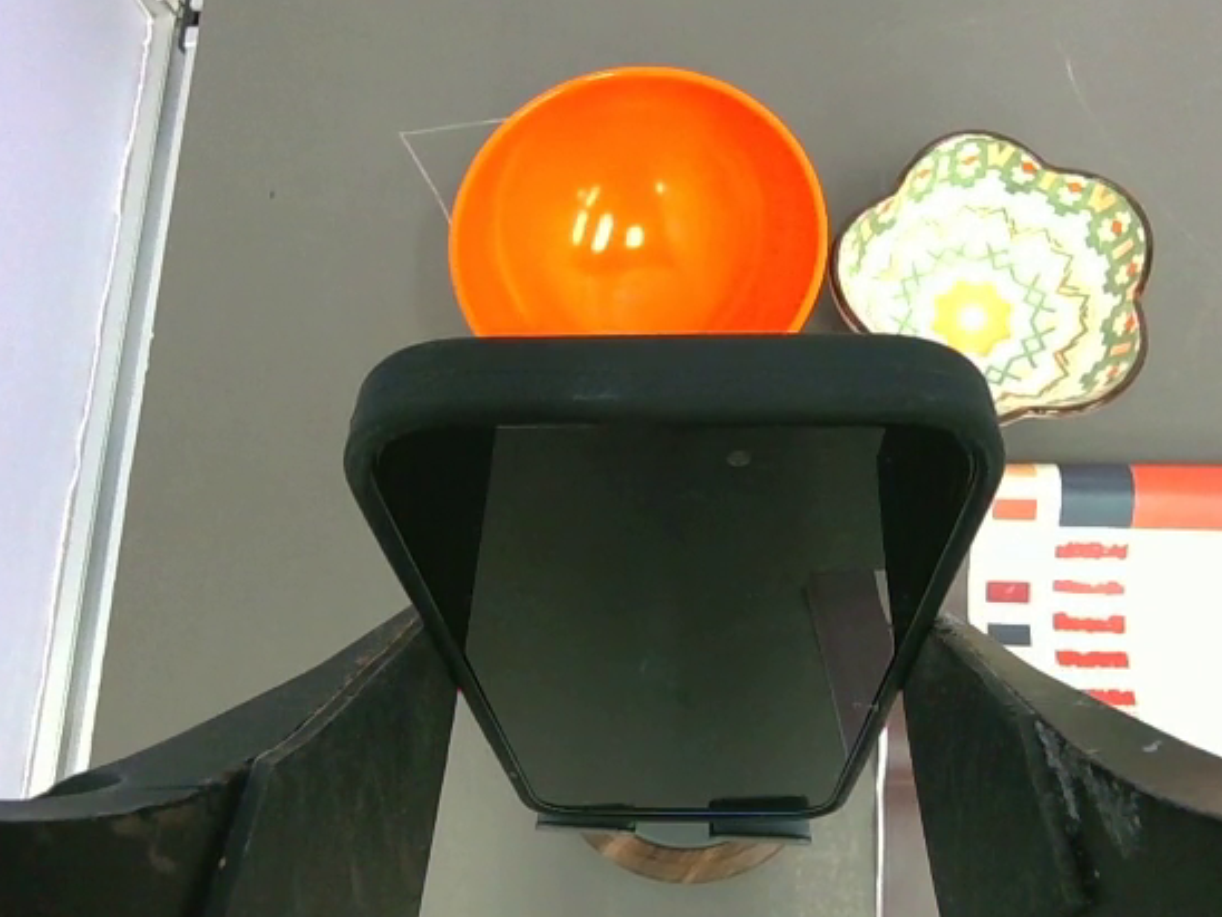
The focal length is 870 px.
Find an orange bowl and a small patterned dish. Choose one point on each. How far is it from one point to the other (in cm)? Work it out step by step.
Orange bowl: at (641, 201), depth ≈ 28.5 cm
Small patterned dish: at (1006, 257), depth ≈ 29.9 cm
Gap across the image ≈ 12.6 cm
Depth gap = 29.9 - 28.5 = 1.4 cm
Total distance = sqrt(gap across the image^2 + depth gap^2) = sqrt(12.6^2 + 1.4^2) = 12.7 cm
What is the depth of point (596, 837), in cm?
27.7
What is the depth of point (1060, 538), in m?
0.284
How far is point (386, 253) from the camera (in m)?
0.326
